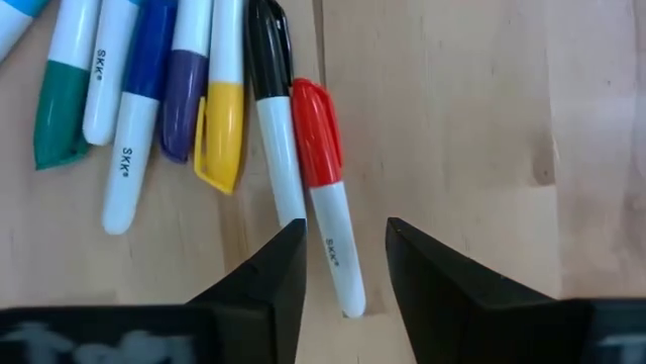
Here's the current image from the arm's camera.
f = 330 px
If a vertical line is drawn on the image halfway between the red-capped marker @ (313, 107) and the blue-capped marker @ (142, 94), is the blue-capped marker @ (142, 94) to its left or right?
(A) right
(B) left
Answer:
(B) left
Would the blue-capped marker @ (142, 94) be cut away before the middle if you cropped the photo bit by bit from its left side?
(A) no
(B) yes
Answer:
(B) yes
